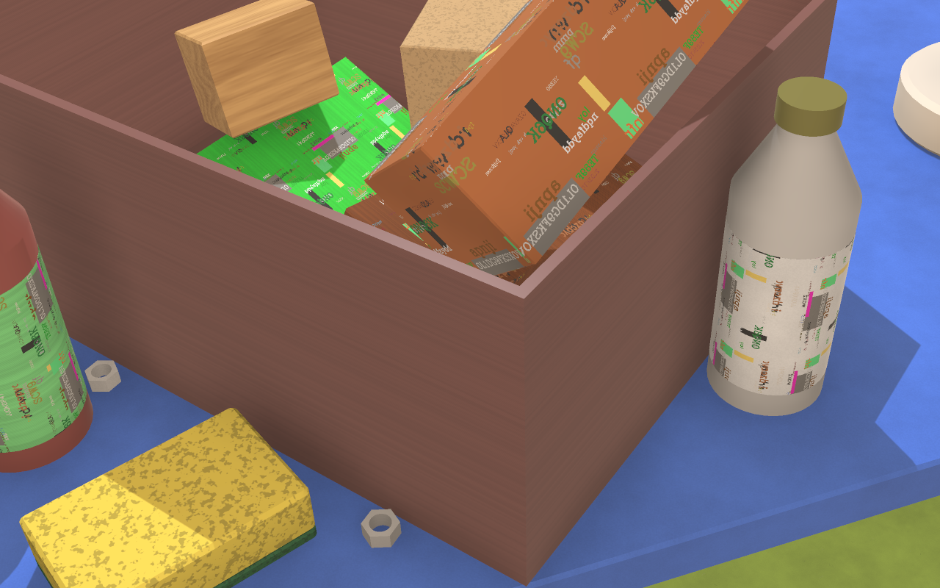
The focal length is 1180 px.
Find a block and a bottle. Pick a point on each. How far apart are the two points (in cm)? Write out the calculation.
Block: pixel (258, 64), depth: about 68.0 cm
Bottle: pixel (785, 256), depth: about 54.4 cm
Gap across the image: about 29.2 cm
Depth gap = 68.0 - 54.4 = 13.6 cm
Distance = sqrt(gap across the image^2 + depth gap^2) = sqrt(29.2^2 + 13.6^2) = 32.2 cm
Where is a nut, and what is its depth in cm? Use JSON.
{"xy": [104, 381], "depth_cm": 63.6}
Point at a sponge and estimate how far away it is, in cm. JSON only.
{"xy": [177, 515], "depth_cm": 53.0}
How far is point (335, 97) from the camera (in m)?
0.75
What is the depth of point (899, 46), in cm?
90.4
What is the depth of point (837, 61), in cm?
89.0
